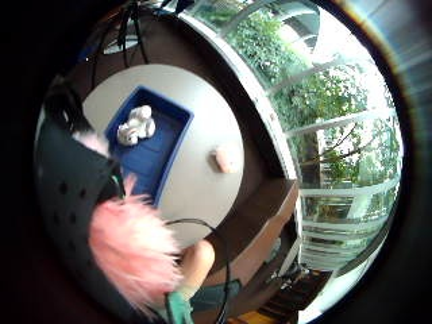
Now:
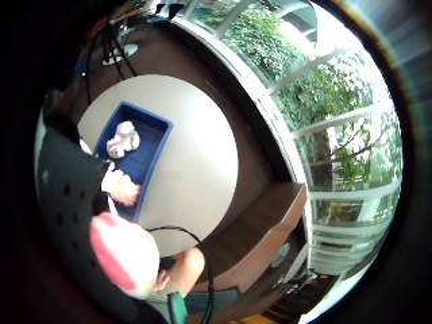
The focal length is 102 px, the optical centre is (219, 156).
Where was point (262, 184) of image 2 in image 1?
[257, 180]
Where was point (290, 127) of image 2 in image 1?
[283, 128]
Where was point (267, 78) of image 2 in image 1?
[264, 80]
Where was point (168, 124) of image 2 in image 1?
[189, 113]
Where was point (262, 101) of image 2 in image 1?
[260, 102]
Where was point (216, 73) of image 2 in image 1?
[217, 71]
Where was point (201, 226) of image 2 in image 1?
[213, 215]
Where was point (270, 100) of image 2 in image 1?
[266, 101]
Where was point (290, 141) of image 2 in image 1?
[283, 140]
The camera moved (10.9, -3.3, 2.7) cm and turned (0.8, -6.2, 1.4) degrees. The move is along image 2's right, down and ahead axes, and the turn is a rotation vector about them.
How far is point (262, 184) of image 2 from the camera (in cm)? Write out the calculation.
Match in image 1: (257, 180)
Lens distortion: small
Corrected for the turn = (257, 180) rotated by (-0.8, 6.2, -1.4) degrees = (271, 182)
Disparity in x = 271 - 262 = 9 px, too small to triangulate
Depth by eye ≈ 125.6 cm
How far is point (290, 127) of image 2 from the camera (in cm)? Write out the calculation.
Match in image 1: (283, 128)
Lens distortion: too large to triangulate
Depth by eye ≈ 119.9 cm
